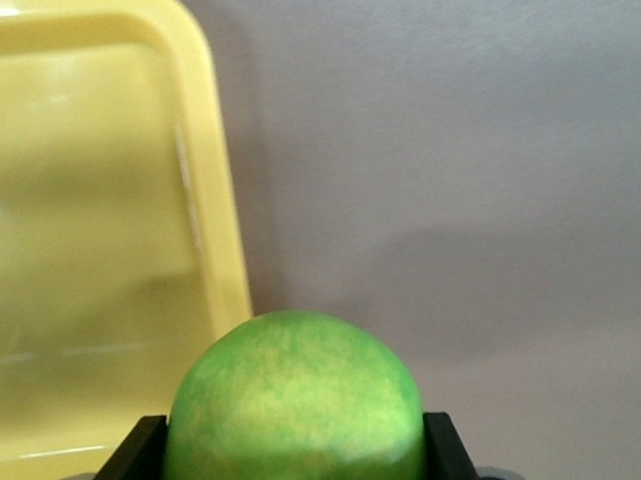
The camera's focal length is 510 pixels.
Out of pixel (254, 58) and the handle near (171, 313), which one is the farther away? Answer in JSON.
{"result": null}
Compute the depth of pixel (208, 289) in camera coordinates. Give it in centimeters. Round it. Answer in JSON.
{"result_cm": 25}
